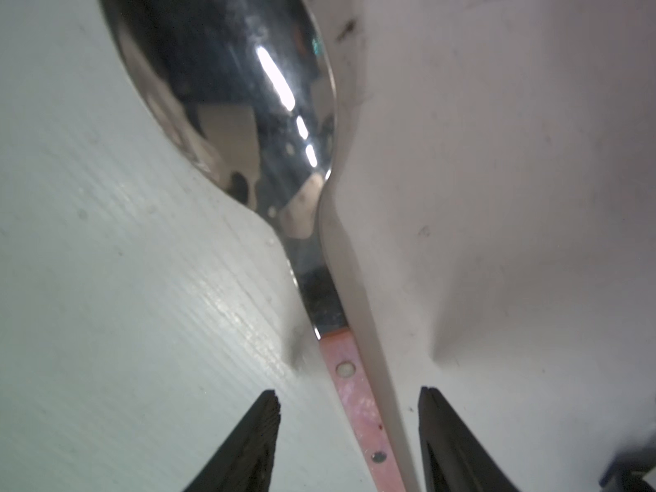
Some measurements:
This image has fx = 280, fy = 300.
(1) Distance, please: fingertips to the pink-handled spoon seen at (299, 224). In cm, please.
Solution: Around 6.1 cm, I'd say.
